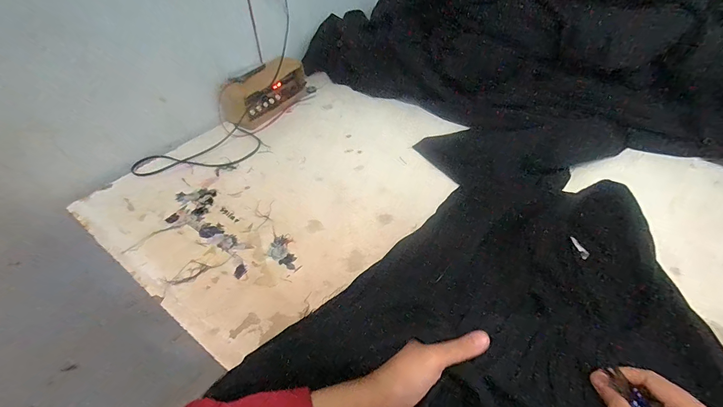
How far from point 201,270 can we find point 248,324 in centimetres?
11.5

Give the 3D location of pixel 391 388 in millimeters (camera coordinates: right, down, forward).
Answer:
(25, 155, 285)

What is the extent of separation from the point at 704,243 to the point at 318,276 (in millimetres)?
518

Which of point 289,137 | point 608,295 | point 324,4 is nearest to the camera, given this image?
point 608,295

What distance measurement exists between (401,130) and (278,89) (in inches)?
11.21

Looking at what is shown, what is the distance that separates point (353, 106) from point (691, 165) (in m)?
0.606

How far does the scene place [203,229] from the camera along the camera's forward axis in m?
0.514

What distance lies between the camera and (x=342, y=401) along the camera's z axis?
28.7 centimetres

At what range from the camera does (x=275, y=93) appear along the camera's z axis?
2.386 ft

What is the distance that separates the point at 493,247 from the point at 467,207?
2.38 inches

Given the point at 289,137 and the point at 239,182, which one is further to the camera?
the point at 289,137

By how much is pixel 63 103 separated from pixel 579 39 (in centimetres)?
81.1

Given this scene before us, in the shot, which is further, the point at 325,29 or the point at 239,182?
the point at 325,29

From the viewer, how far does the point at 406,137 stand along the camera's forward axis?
25.94 inches

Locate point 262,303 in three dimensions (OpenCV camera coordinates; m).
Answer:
(-0.123, 0.124, 0.422)

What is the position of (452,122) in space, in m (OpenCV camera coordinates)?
(0.180, -0.160, 0.671)

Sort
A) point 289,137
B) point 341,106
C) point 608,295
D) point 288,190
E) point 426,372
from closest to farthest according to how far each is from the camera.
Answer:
point 426,372 → point 608,295 → point 288,190 → point 289,137 → point 341,106

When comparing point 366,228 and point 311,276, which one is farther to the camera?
point 366,228

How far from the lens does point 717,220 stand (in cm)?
48.0

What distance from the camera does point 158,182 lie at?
0.589 metres

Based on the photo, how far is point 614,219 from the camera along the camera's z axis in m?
0.403

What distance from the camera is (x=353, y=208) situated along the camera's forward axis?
52.9 cm

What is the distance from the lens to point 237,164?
614mm
